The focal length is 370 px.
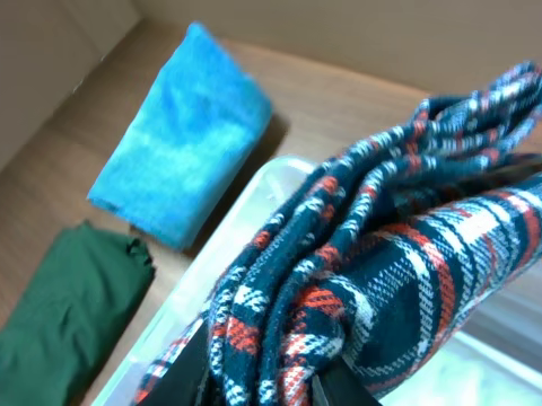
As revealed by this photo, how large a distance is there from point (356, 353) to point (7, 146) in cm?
73.1

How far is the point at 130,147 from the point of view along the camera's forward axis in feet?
1.48

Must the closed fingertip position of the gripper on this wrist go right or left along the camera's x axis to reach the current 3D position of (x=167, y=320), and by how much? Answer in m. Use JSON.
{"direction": "left", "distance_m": 0.075}

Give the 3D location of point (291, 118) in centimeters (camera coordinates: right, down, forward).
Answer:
(2.8, -11.3, 49.2)

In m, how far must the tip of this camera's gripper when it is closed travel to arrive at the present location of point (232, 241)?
0.20

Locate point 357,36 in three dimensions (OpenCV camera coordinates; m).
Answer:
(0.102, -0.197, 0.432)

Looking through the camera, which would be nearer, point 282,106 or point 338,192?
point 338,192

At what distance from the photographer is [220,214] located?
0.45m

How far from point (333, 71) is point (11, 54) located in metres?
0.51

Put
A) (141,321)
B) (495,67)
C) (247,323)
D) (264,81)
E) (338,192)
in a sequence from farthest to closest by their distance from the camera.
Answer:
(264,81)
(141,321)
(495,67)
(338,192)
(247,323)

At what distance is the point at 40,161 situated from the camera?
606 mm

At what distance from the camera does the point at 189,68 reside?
43.4 cm

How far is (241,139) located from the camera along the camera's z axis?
1.451 feet

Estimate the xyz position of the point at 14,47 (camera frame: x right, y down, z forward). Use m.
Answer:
(-0.407, -0.246, 0.568)

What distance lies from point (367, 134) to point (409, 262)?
382 mm

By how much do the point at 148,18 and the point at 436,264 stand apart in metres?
0.78

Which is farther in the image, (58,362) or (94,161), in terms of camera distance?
(94,161)

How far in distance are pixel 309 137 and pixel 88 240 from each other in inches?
12.00

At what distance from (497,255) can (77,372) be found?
0.43 meters

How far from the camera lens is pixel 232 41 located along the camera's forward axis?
0.60 meters

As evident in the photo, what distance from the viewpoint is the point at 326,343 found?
0.07 meters

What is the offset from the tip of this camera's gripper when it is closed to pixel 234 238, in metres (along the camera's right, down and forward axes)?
(-0.028, -0.006, 0.200)

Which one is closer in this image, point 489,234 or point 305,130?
point 489,234

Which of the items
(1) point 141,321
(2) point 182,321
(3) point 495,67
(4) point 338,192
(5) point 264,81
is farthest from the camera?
(5) point 264,81

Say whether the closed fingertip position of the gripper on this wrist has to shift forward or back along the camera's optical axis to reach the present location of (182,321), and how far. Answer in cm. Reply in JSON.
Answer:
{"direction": "forward", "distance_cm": 18.4}

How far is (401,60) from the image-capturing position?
0.42 m

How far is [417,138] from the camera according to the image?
0.10 meters
